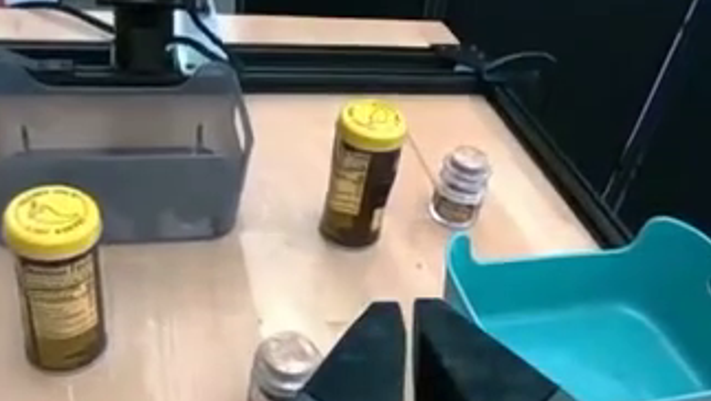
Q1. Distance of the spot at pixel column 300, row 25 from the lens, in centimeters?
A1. about 85.8 cm

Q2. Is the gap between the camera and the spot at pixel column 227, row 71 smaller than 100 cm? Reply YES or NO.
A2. YES

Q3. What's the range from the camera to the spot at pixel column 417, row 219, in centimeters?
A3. about 59.7 cm

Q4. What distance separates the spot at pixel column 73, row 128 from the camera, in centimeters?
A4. about 59.2 cm

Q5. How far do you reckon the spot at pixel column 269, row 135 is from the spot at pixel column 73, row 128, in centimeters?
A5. about 17.3 cm

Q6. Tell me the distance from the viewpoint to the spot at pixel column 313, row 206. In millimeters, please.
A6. about 589 mm

